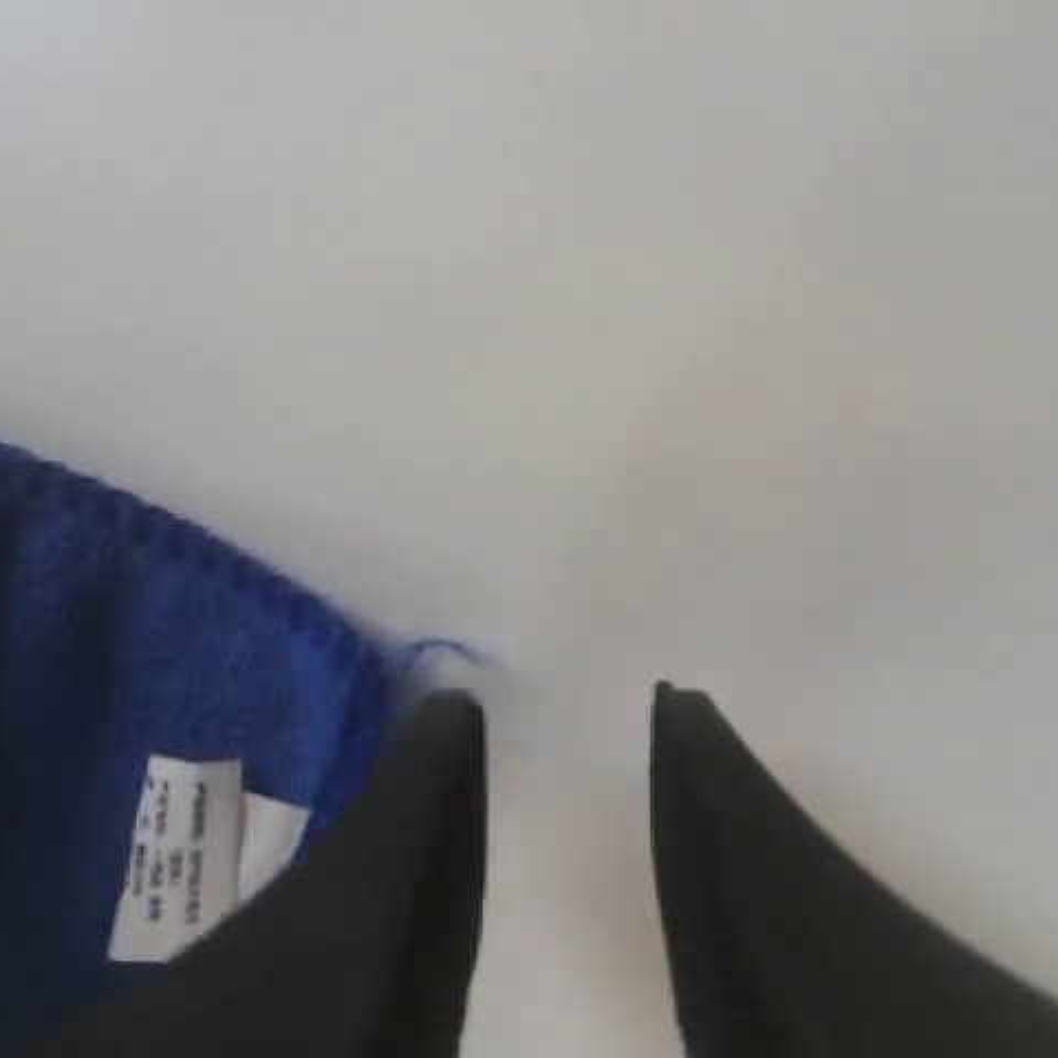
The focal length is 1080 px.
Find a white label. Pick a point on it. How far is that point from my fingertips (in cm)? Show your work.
Where the fingertips would meet: pixel (566, 769), depth ≈ 12.0 cm
White label: pixel (181, 880), depth ≈ 14.5 cm
Forward = object depth - fingertip depth = 14.5 - 12.0 = 2.5 cm
Right of the fingertips ≈ -5.1 cm
Down from the fingertips ≈ 2.1 cm
Straight-line distance = √(forward² + right² + down²) = √(2.5² + (-5.1)² + 2.1²) = 6.1 cm
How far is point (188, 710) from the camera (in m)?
0.145
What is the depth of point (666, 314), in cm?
14.9
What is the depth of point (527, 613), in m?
0.151
